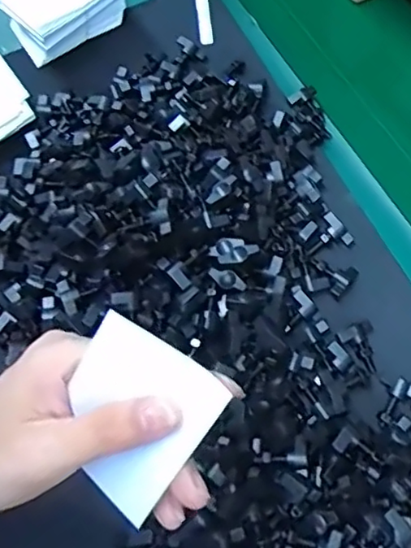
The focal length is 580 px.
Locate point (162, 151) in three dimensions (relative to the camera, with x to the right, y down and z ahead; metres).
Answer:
(-0.030, -0.087, 0.411)

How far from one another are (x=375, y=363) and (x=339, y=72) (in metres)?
0.291

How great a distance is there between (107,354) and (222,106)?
0.762ft

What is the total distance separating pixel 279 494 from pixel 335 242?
0.162 m

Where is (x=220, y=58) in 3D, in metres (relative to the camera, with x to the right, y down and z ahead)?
(0.012, -0.181, 0.473)

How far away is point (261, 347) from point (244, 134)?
0.151m

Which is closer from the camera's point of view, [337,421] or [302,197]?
[337,421]

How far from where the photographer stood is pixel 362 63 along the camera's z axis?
522mm

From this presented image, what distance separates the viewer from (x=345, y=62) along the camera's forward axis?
529mm

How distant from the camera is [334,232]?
40.3cm

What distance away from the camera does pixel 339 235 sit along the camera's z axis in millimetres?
404

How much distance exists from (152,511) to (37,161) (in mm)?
269

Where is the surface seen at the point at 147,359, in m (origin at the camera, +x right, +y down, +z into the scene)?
(-0.022, 0.033, 0.248)

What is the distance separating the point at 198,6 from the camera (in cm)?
48.4

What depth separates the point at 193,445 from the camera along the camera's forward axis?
0.819ft

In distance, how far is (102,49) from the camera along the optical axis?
1.617 ft

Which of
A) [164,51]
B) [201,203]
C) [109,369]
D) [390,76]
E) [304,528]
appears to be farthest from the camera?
[390,76]

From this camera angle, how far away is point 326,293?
0.396 m

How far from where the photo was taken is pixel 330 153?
1.415ft

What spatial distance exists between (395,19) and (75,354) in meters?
0.413

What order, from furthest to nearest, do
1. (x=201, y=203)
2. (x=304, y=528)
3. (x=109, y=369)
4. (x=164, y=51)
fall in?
(x=164, y=51), (x=201, y=203), (x=304, y=528), (x=109, y=369)

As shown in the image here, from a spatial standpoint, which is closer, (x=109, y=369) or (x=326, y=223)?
(x=109, y=369)

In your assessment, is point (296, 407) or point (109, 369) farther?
point (296, 407)
